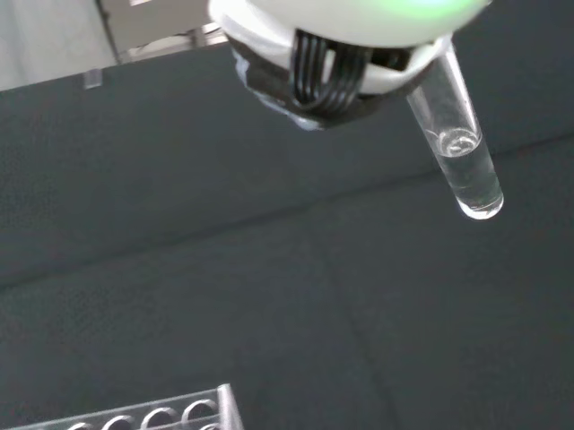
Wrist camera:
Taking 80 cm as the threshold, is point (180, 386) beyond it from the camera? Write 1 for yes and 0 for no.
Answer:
0
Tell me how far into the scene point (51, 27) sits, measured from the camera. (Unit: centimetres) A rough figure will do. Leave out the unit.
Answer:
117
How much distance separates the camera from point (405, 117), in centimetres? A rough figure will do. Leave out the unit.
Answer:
61
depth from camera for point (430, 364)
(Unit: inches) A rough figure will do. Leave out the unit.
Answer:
16
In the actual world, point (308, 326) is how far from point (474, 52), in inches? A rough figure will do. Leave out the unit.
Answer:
17
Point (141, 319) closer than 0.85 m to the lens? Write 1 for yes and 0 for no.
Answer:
1
